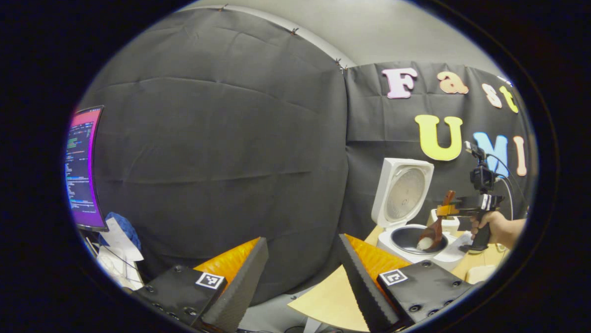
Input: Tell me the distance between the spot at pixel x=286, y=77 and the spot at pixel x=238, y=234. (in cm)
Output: 92.0 cm
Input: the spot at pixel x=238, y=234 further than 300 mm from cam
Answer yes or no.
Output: yes
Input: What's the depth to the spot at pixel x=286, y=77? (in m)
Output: 0.744 m
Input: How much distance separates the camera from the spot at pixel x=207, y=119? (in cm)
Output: 48.5 cm
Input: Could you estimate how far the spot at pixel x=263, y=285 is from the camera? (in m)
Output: 0.685 m
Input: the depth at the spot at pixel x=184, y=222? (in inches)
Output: 17.4 in
